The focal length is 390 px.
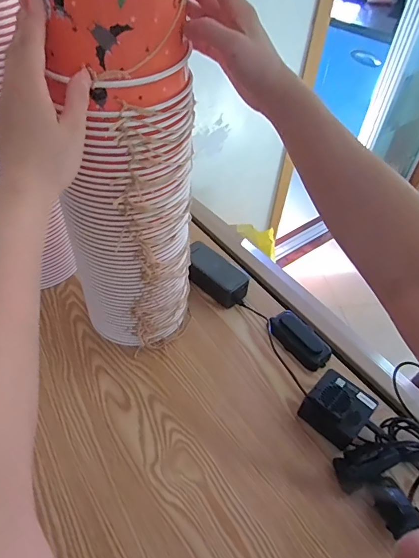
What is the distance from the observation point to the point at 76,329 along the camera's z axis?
637 millimetres

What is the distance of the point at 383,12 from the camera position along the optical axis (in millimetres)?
2289

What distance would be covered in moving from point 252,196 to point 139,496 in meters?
1.040

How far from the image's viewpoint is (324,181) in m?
0.379

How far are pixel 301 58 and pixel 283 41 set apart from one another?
0.225ft

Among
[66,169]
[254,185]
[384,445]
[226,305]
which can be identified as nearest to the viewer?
[66,169]

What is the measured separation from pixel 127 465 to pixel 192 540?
116 mm

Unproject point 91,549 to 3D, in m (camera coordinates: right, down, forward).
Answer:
(-0.134, 0.307, 0.438)

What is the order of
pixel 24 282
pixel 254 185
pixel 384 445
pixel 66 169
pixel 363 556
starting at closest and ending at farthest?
pixel 24 282 < pixel 66 169 < pixel 363 556 < pixel 384 445 < pixel 254 185

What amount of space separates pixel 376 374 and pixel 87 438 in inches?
17.35

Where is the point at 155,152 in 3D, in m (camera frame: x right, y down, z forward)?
(-0.054, -0.125, 0.384)

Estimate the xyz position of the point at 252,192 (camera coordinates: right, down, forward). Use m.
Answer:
(0.143, -0.290, 1.318)

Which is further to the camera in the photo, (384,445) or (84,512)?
(384,445)

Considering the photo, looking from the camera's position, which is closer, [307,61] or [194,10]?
[194,10]

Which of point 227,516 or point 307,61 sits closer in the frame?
point 227,516

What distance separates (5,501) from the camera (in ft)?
0.685

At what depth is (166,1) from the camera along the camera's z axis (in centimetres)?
31.6

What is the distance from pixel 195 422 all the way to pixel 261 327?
0.197 meters

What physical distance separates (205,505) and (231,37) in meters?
0.507

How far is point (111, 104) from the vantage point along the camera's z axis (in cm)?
33.9

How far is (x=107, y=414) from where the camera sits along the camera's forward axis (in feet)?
1.796

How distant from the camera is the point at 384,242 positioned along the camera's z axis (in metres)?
0.361

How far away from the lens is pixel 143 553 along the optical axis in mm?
443
